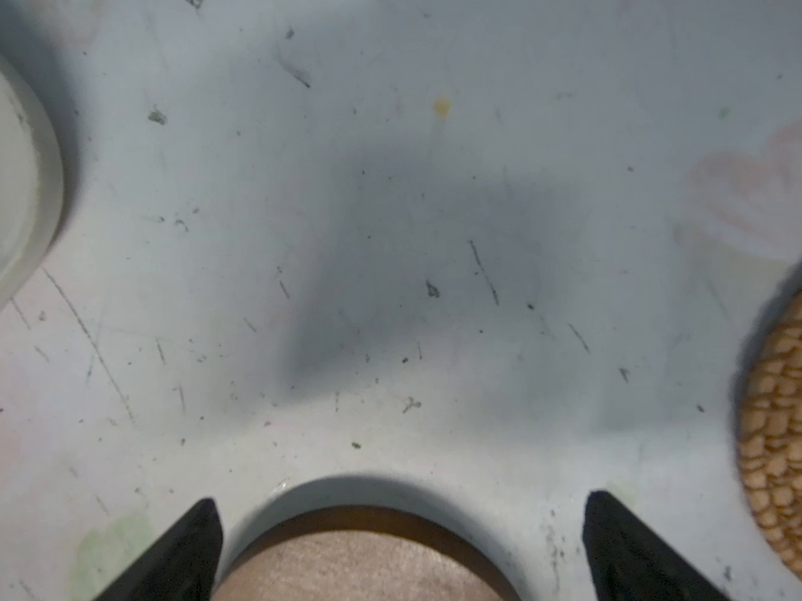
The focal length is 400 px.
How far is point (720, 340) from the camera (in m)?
0.107
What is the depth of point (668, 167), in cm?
10.4
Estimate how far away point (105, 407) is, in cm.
12.4
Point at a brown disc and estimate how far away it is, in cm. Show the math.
Pixel: (347, 565)
Edge pixels: (232, 566), (494, 566)
Span in the image = 494 − 232 = 262 px
Actual span ≈ 7.6 cm
Depth = focal length × actual span ÷ span in the image = 400 × 7.6 ÷ 262 = 11.6 cm
